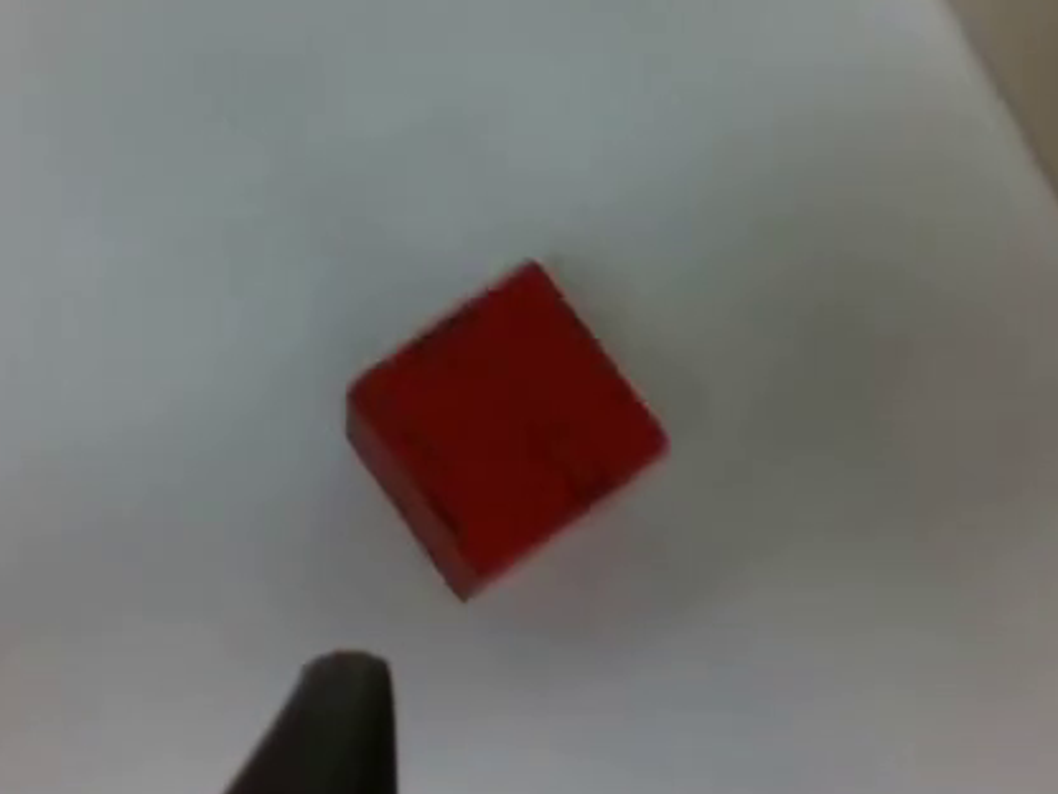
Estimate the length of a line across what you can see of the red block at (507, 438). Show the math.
Real size ≈ 4.8 cm
Edge pixels: (427, 328), (569, 524)
Size in the image = √((569 - 427)² + (524 - 328)²) = 242 px
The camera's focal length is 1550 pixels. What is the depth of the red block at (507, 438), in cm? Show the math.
Depth = focal length · real size / size in the image = 1550 · 4.8 / 242 = 30.7 cm
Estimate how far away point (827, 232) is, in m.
0.381
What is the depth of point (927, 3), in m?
0.401
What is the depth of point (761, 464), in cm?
36.2
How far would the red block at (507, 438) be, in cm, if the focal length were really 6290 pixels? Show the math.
Depth = focal length · real size / size in the image = 6290 · 4.8 / 242 = 124.8 cm
